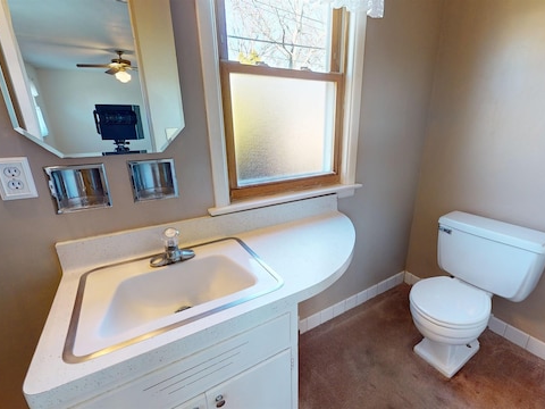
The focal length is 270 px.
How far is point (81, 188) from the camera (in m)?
0.93
